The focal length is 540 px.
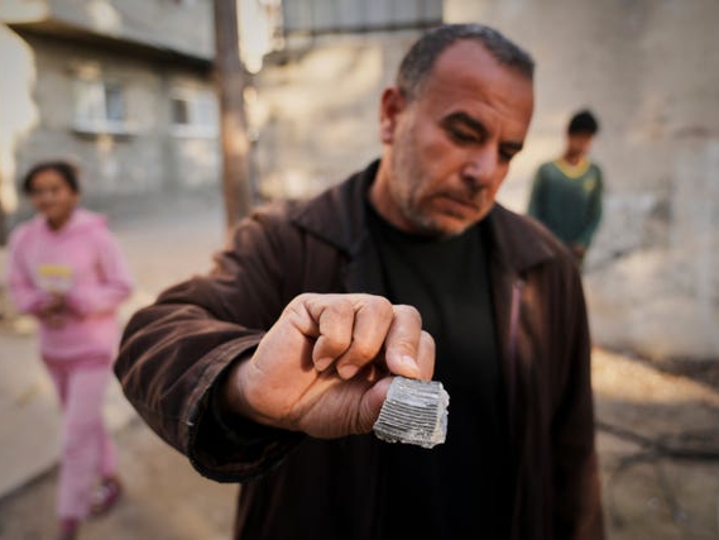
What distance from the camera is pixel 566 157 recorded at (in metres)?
4.32

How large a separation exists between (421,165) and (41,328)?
256cm

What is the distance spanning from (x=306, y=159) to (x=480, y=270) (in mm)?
4025

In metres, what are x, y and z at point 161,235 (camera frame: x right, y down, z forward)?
(-4.16, -0.72, 11.34)

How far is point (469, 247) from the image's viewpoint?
66.4 inches

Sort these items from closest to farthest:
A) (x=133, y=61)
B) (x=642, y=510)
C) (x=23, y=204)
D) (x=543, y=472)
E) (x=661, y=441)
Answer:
(x=543, y=472)
(x=642, y=510)
(x=661, y=441)
(x=23, y=204)
(x=133, y=61)

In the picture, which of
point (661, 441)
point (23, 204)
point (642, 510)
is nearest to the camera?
point (642, 510)

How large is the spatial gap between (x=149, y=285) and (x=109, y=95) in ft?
27.2

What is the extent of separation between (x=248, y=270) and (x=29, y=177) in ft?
7.72

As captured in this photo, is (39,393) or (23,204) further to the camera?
(23,204)

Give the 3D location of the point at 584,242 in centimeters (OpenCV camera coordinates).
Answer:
(182, -23, 431)

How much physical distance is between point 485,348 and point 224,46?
3260 mm

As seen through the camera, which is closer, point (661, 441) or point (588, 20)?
point (661, 441)

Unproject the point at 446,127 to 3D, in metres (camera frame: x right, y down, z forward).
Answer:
(0.25, -0.40, 1.51)

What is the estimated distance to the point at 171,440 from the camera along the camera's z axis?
3.46 ft

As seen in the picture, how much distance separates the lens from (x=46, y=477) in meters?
3.48

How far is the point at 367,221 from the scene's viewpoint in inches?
63.0

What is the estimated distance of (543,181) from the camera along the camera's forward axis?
14.0 feet

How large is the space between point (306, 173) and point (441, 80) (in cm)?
402

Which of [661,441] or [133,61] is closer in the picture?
[661,441]

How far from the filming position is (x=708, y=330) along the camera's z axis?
15.6 ft

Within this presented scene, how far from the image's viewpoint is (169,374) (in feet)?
3.58

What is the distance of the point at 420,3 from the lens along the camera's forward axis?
529cm
